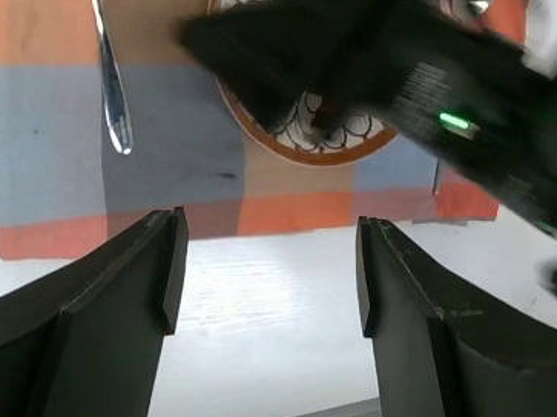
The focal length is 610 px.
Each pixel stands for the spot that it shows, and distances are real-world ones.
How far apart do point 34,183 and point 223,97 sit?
137 millimetres

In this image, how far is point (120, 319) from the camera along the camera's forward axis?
109mm

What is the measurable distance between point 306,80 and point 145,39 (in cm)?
18.3

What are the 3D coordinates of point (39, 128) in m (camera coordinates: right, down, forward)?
(-0.154, -0.052, 0.389)

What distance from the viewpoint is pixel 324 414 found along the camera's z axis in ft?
1.906

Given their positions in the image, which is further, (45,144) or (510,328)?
(45,144)

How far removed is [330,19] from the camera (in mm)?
248

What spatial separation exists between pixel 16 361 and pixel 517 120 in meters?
0.221

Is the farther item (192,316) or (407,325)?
(192,316)

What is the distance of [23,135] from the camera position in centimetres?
38.5

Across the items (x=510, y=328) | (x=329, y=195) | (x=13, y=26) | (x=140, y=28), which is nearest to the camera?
(x=510, y=328)

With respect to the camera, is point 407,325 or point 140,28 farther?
point 140,28

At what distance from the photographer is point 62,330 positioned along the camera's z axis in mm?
83

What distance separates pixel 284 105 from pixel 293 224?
22.9 centimetres

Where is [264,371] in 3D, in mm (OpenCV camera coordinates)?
(-12, 140, 532)

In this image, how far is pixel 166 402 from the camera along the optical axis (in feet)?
1.621

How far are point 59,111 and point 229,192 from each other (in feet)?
0.451

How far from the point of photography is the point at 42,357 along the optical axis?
0.252 ft

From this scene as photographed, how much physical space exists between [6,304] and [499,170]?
0.211m

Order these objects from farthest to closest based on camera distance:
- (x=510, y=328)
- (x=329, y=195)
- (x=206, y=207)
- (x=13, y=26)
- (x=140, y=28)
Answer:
(x=329, y=195), (x=206, y=207), (x=140, y=28), (x=13, y=26), (x=510, y=328)

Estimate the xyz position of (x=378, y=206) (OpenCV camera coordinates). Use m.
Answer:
(0.089, -0.003, 0.537)

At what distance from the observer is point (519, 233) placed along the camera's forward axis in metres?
0.651

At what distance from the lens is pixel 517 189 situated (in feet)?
0.829
